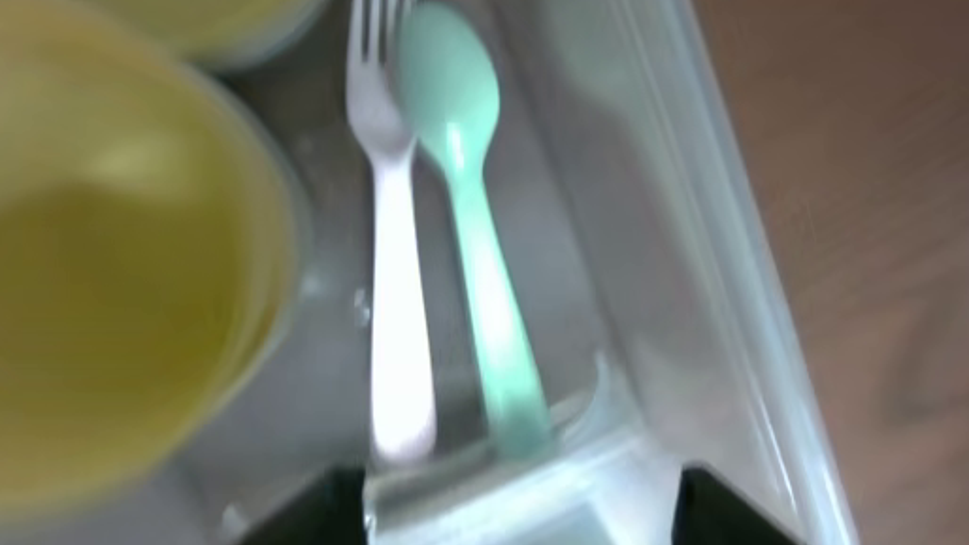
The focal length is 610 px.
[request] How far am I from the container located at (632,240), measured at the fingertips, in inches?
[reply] The fingertips are 6.0 inches from the container located at (632,240).
